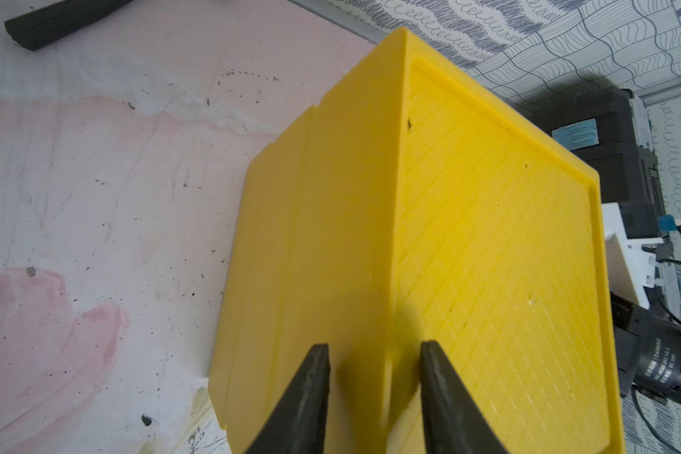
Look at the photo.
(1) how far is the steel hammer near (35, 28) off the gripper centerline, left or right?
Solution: 0.236 m left.
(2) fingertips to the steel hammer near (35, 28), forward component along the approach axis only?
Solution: Approx. 0.166 m.
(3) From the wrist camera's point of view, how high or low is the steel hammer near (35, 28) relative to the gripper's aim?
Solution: 0.095 m up.
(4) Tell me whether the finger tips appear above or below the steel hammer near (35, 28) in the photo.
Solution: Below.
